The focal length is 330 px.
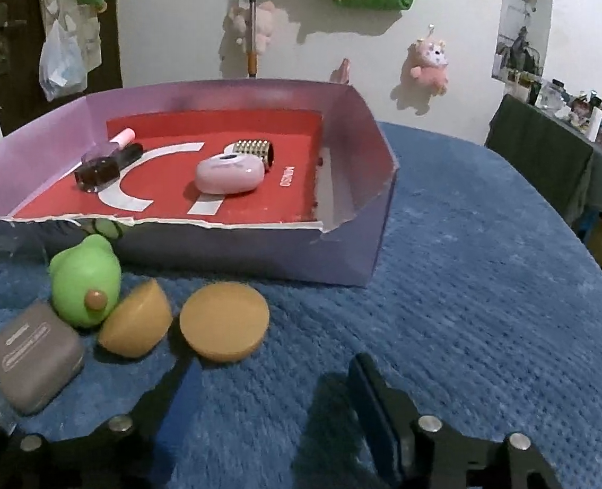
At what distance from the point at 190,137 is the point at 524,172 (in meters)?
1.335

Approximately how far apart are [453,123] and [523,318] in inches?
59.01

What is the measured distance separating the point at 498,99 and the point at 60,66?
72.21 inches

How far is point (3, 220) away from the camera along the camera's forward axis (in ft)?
0.448

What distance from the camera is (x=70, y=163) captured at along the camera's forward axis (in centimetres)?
29.7

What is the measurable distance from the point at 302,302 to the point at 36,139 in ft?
1.036

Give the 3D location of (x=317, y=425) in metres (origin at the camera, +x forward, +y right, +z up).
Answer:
(0.110, 0.008, -0.068)

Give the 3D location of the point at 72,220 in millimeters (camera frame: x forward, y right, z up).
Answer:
(137, -116, 15)

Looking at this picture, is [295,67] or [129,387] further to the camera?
[295,67]

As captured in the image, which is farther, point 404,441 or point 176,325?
point 176,325

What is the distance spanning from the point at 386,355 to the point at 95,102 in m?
0.401

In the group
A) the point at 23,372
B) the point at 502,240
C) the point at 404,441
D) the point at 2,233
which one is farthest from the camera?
the point at 502,240

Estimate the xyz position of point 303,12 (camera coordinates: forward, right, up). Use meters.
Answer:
(1.134, 0.033, 0.993)

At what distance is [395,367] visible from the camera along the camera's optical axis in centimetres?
13.3

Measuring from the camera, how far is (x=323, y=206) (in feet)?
0.749

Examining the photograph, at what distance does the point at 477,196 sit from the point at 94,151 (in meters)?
0.381

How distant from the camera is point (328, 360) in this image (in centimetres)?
13.4

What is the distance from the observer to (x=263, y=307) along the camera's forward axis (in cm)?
13.5

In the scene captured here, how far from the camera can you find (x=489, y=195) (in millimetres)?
291

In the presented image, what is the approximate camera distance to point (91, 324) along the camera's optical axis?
0.122 metres

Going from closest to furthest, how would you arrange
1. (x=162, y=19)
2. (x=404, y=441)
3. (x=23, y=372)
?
1. (x=404, y=441)
2. (x=23, y=372)
3. (x=162, y=19)

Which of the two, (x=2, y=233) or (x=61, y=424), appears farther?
(x=2, y=233)

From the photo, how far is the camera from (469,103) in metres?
1.303
